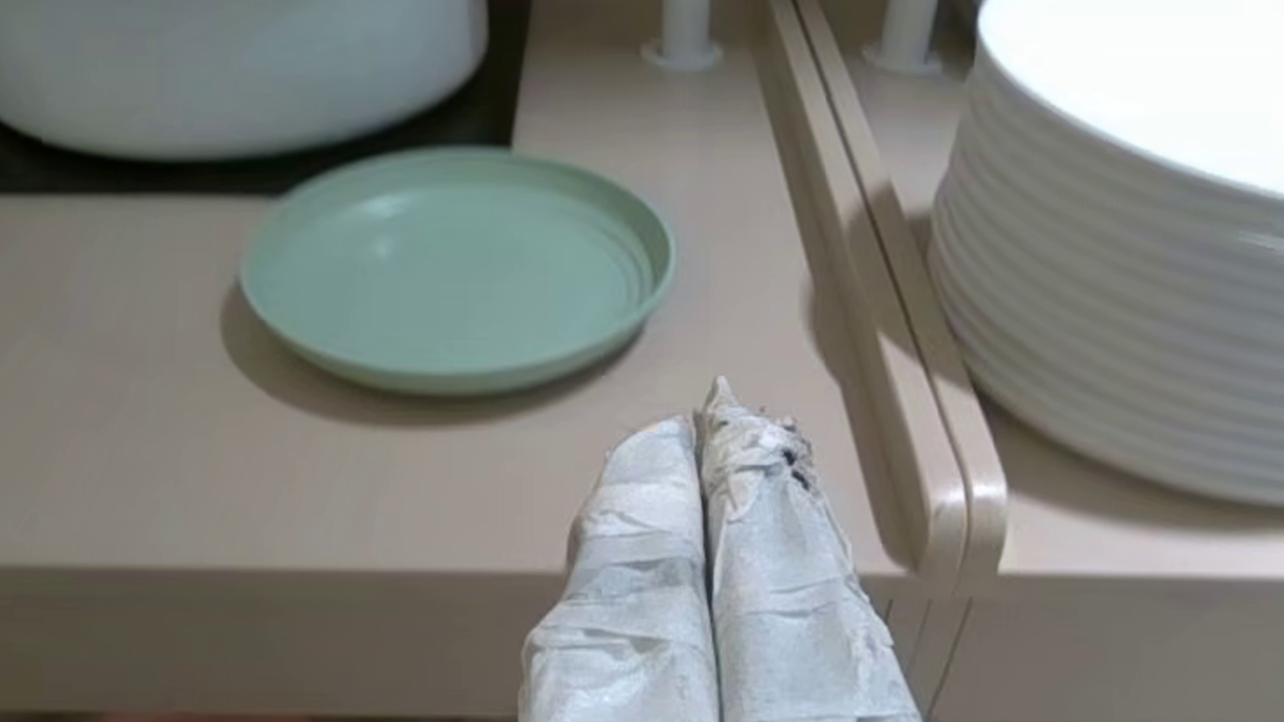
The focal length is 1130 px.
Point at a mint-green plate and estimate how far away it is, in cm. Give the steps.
Position in the image: (457, 271)
Endpoints: (242, 272), (670, 272)
Apparent span = 670 − 242 = 428 px
Actual span ≈ 19.2 cm
Distance from the camera = focal length × actual span ÷ apparent span = 1130 × 19.2 ÷ 428 = 50.7 cm
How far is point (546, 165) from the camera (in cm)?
57.1
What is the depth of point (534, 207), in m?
0.57
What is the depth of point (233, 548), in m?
0.41
